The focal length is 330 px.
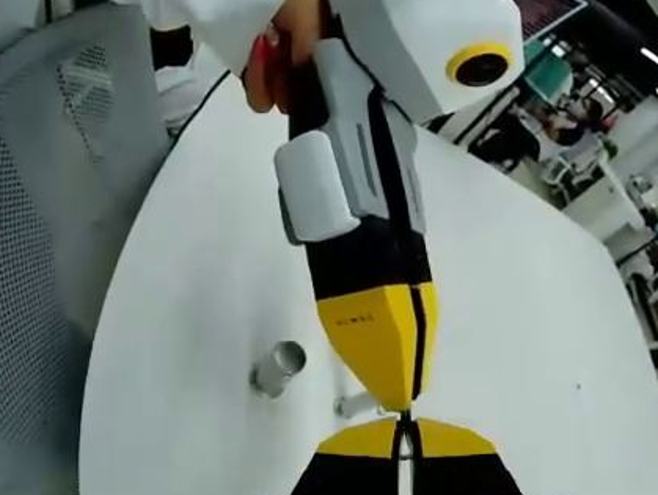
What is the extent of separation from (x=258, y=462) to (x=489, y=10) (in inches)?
10.58

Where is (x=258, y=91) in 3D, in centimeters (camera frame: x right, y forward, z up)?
(-3.6, 14.4, 7.3)

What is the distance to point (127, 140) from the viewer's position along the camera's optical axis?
249 millimetres

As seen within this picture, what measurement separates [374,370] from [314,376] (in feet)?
0.491

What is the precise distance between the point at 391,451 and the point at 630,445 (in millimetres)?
652

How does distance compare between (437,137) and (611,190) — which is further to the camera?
(611,190)

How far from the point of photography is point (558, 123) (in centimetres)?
181.6

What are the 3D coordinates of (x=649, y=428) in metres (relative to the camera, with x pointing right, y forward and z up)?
(0.689, 0.390, -0.397)

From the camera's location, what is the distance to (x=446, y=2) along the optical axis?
0.285 feet

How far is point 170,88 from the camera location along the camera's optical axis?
716mm

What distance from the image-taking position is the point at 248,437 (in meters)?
0.194

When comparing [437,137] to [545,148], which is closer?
[437,137]

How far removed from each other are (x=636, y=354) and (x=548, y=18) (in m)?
0.819

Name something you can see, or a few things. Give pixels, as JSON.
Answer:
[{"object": "mesh chair", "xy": [10, 250]}]

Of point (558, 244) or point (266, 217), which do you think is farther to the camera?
point (558, 244)

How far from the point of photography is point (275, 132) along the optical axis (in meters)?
0.391

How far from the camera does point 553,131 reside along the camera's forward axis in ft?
6.059

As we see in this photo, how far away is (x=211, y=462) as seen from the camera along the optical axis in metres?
0.173
